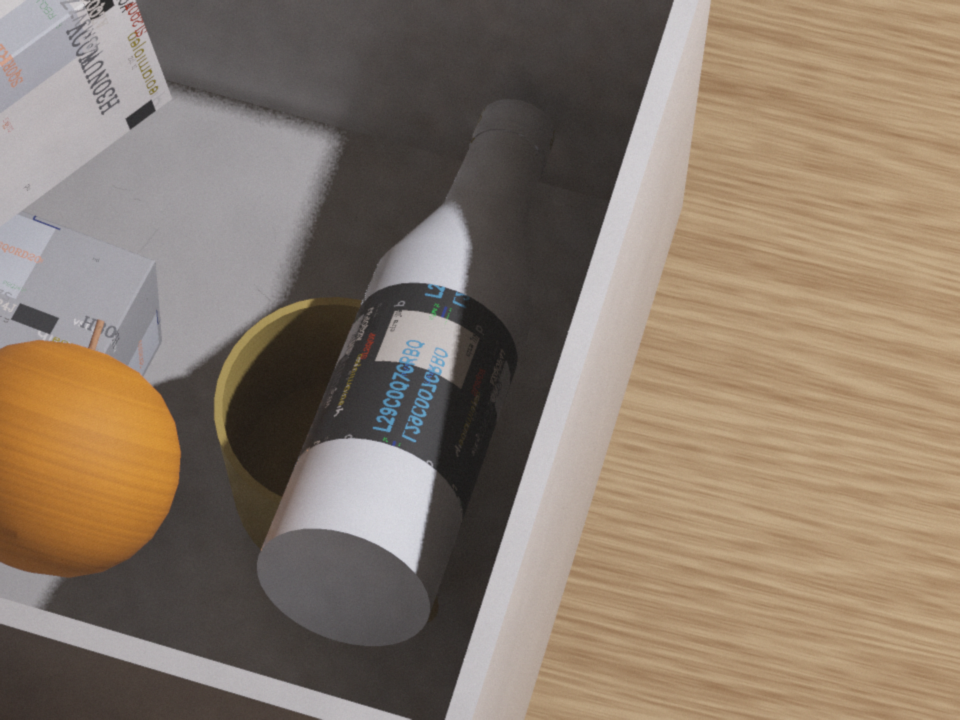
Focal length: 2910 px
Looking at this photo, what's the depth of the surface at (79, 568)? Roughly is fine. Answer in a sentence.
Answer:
The camera's distance to the surface at (79, 568) comes out to 95 centimetres.
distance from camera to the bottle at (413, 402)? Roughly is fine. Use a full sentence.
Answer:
The picture puts the bottle at (413, 402) at a depth of 98 centimetres.
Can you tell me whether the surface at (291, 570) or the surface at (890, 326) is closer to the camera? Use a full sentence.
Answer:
Looking at the surface at (291, 570) and the surface at (890, 326), what sits nearer the lens is the surface at (291, 570).
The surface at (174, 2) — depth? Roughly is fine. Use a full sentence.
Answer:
Relative to the camera, the surface at (174, 2) sits at a depth of 114 centimetres.
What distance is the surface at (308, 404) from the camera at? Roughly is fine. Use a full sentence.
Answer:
From where the picture was taken, the surface at (308, 404) is about 115 centimetres away.
